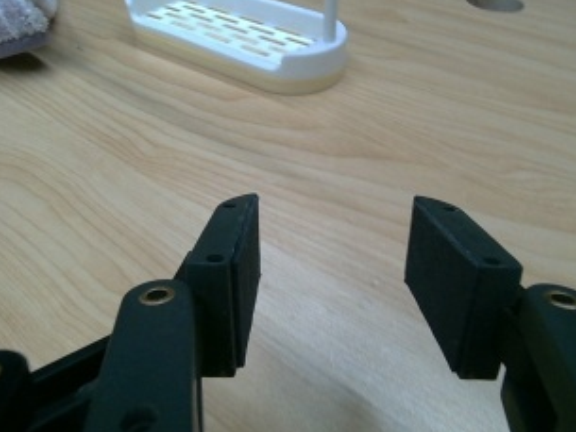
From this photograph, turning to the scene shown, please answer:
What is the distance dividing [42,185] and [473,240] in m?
0.19

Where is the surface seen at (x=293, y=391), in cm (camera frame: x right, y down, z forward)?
(0.2, 5.5, 12.9)

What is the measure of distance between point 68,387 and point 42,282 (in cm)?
11.0

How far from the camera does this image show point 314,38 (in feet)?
0.88

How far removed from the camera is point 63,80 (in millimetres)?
260

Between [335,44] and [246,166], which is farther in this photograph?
[335,44]

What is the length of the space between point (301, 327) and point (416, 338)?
1.58 inches

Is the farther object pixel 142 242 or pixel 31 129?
pixel 31 129

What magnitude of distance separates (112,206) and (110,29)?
194 millimetres

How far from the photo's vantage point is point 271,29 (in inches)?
11.05

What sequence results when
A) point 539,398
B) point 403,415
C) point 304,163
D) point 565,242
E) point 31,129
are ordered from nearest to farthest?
point 539,398 < point 403,415 < point 565,242 < point 304,163 < point 31,129

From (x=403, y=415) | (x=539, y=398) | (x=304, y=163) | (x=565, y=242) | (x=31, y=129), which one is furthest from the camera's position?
(x=31, y=129)

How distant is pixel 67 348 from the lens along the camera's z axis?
5.50 inches

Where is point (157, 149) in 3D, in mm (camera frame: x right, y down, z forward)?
(-66, -34, 212)

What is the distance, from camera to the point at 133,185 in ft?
0.64

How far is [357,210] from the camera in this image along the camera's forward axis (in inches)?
7.15

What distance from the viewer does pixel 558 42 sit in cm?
29.7

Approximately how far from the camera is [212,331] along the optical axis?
7.6cm

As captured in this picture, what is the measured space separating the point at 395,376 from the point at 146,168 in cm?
14.6

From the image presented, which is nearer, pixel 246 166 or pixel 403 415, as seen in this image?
pixel 403 415

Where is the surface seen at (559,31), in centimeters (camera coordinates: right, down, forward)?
(21.3, -14.5, 31.1)

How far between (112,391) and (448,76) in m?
0.27

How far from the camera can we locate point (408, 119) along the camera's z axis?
0.752ft
